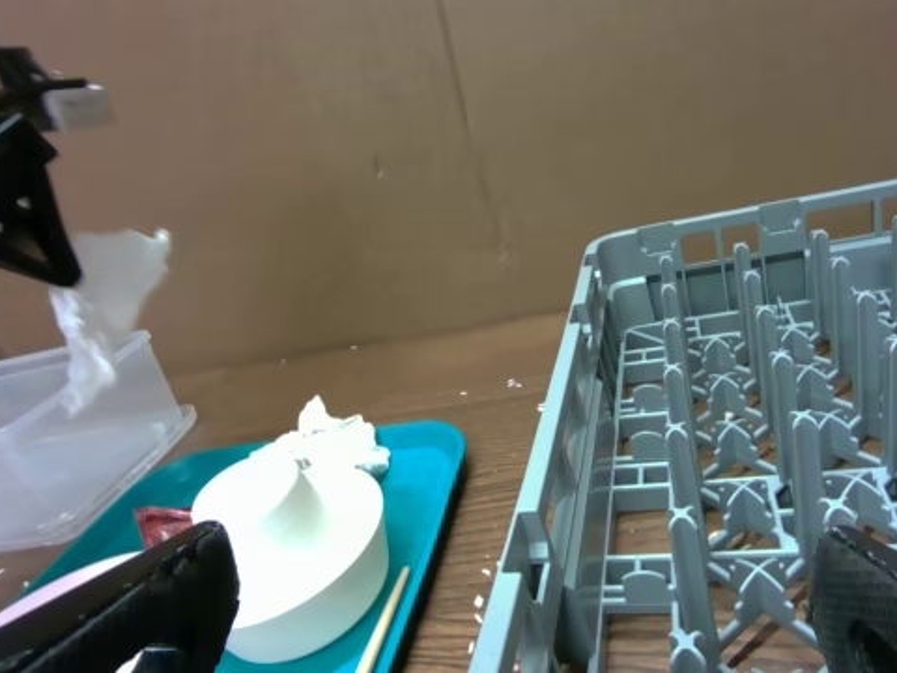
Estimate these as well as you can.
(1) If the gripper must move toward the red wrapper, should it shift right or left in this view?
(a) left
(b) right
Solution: a
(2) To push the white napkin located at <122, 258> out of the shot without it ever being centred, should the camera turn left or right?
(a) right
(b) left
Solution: a
